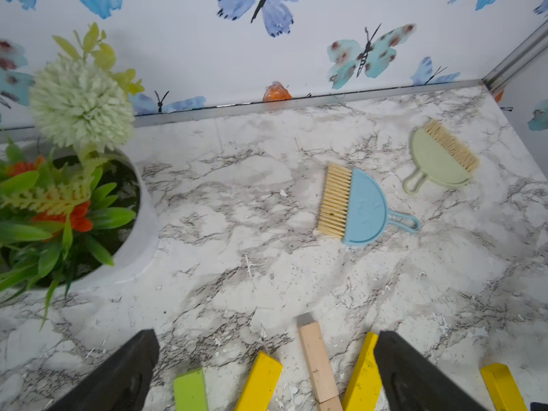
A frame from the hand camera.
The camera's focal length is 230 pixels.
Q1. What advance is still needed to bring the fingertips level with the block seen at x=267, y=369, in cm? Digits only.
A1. 9.4

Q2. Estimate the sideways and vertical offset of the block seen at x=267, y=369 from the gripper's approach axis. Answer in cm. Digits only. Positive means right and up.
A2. 0.3, -18.1

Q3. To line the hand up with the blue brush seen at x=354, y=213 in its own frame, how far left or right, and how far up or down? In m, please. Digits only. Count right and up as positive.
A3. 0.137, -0.076

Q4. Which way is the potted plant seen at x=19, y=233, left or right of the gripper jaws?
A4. left

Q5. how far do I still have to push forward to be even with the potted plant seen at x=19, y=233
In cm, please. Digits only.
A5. 4.4

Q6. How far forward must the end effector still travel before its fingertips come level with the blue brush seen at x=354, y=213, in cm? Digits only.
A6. 25.1

